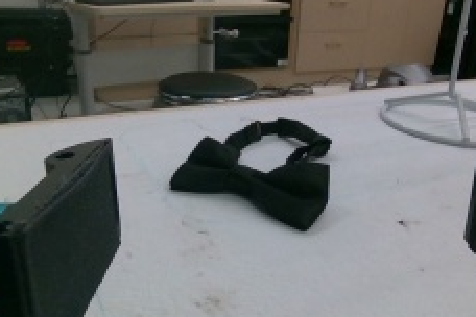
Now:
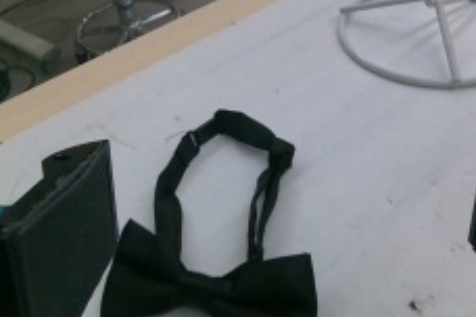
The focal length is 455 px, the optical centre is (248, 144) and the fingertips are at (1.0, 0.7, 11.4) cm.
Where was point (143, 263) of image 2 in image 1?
[207, 160]
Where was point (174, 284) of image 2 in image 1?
[227, 169]
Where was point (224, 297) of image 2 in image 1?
[261, 177]
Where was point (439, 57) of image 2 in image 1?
[457, 133]
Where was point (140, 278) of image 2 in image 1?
[203, 166]
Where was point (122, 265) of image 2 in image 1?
[190, 162]
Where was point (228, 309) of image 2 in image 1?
[262, 185]
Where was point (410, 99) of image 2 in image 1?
[428, 145]
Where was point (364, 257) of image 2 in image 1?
[370, 198]
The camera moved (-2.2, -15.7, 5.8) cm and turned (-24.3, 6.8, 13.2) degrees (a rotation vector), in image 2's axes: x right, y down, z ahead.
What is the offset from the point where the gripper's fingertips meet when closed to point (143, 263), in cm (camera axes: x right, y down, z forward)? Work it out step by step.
Match in image 1: (207, 160)
Lens distortion: small
Corrected for the turn = (207, 160) rotated by (24.3, -6.8, -13.2) degrees = (128, -25)
Disparity in y = -25 - 263 = -288 px
Pixels from centre = -25 - 144 = -169 px
Depth = (focal length * move down - pixels from centre * move ahead) / disparity = (455 * (-15.7) - (-169) * 5.8) / (-288) = (-7143.5 - (-980.2)) / (-288) = -6163.3 / (-288) = 21.4 cm
Right of the camera = (x - centre x) * depth / focal length = (143 - 248) * 21.4 / 455 = -4.9 cm
Down from the camera = (y - centre y) * depth / focal length = (263 - 144) * 21.4 / 455 = 5.6 cm
Offset = (right, down, depth) - fingertips = (-4.9, 5.6, 21.4) - (1.0, 0.7, 11.4) = (-5.9, 4.9, 10.0) cm
Between the fingers? no
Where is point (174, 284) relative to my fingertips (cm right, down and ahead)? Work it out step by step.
Match in image 1: (227, 169)
Lens distortion: small
Corrected for the turn = (227, 169) rotated by (24.3, -6.8, -13.2) degrees = (152, -20)
Disparity in y = -20 - 284 = -304 px
Pixels from centre = -20 - 144 = -164 px
Depth = (focal length * move down - pixels from centre * move ahead) / disparity = (455 * (-15.7) - (-164) * 5.8) / (-304) = (-7143.5 - (-951.2)) / (-304) = -6192.3 / (-304) = 20.4 cm
Right of the camera = (x - centre x) * depth / focal length = (174 - 248) * 20.4 / 455 = -3.3 cm
Down from the camera = (y - centre y) * depth / focal length = (284 - 144) * 20.4 / 455 = 6.3 cm
Offset = (right, down, depth) - fingertips = (-3.3, 6.3, 20.4) - (1.0, 0.7, 11.4) = (-4.3, 5.6, 9.0) cm
Between the fingers? no
